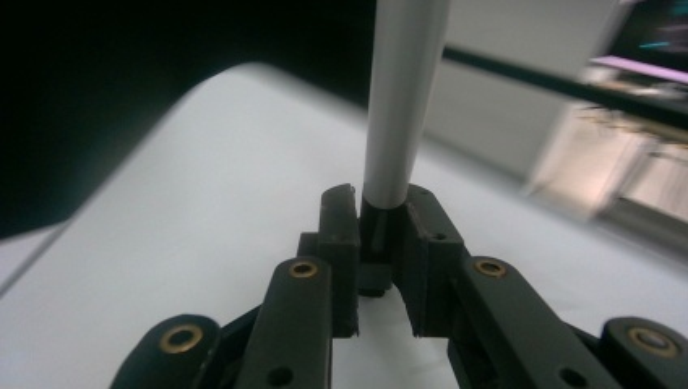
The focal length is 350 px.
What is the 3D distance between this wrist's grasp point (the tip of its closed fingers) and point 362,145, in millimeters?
41

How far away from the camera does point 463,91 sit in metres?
1.40

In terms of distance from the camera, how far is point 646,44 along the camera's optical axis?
108.9cm

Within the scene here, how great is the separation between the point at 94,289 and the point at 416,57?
6.58 inches

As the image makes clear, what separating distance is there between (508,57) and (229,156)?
4.527 ft

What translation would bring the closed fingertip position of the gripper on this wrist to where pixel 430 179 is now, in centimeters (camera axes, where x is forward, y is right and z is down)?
(1.0, 2.2, -1.2)

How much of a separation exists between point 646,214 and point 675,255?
170mm

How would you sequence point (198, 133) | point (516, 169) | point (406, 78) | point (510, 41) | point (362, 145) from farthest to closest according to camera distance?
point (516, 169) → point (510, 41) → point (198, 133) → point (362, 145) → point (406, 78)

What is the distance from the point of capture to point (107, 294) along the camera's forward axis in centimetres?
15.1

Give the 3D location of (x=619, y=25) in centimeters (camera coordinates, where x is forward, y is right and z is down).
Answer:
(109.8, 86.4, -53.1)

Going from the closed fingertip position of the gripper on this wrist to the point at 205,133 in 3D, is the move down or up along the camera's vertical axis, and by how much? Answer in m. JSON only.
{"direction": "up", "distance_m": 0.037}

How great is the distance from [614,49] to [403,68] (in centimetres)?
144.6

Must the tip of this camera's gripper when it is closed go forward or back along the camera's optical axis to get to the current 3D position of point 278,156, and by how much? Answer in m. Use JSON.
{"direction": "forward", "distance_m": 0.043}

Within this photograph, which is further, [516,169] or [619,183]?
[516,169]

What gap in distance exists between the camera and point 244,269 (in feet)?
0.44

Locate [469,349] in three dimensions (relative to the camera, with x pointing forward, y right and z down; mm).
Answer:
(69, 25, 31)

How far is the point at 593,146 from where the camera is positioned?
2.65m

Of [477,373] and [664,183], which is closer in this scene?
[477,373]

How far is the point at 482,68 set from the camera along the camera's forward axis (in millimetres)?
878

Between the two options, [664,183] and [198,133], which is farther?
[664,183]

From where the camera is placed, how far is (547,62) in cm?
122.6

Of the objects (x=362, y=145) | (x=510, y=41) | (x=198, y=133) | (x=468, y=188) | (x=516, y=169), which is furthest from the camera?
(x=516, y=169)

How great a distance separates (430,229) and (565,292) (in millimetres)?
52

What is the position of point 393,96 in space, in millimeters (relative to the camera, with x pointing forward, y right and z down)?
(67, 10, -19)

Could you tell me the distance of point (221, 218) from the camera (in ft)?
0.49

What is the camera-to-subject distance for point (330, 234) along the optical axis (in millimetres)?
79

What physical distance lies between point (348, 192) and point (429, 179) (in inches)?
1.43
